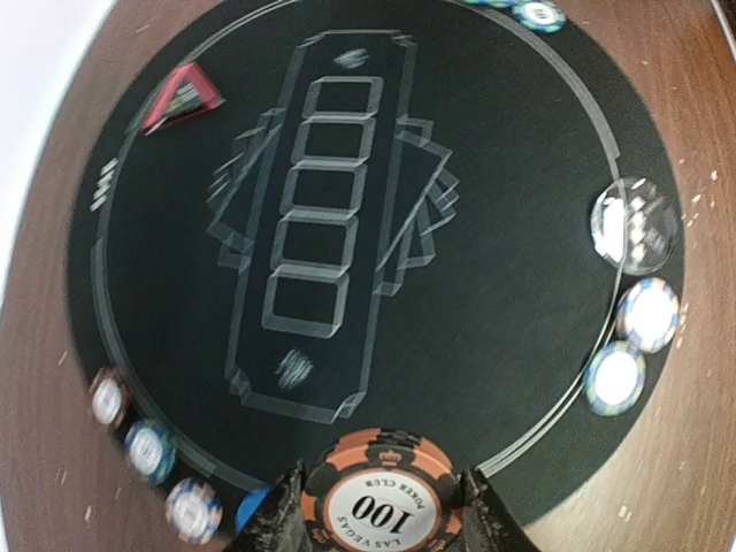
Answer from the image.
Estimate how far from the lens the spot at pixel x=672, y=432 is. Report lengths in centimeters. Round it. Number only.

19

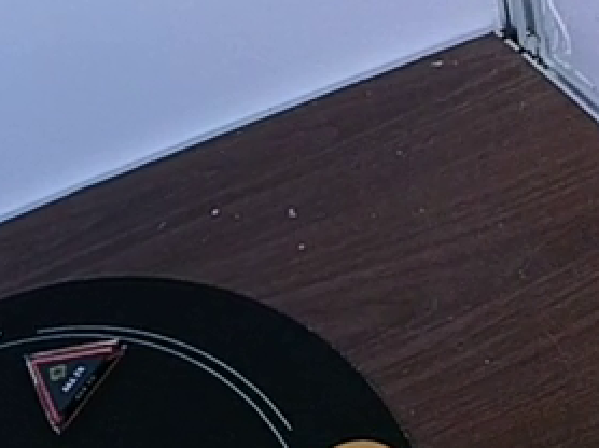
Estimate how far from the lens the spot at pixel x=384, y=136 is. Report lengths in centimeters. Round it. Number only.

53

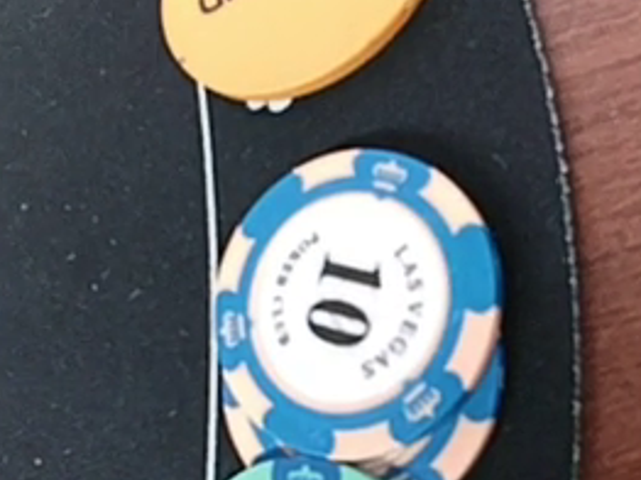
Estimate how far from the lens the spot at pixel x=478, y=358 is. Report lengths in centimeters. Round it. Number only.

9

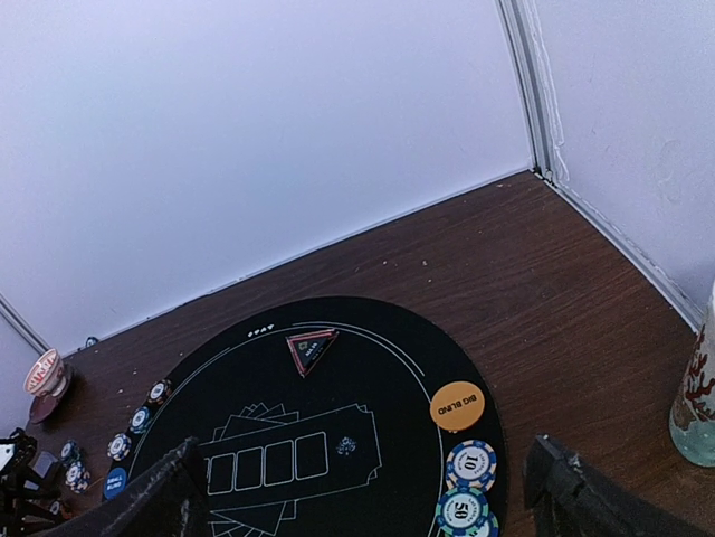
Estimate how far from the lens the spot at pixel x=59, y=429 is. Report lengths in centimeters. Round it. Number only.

49

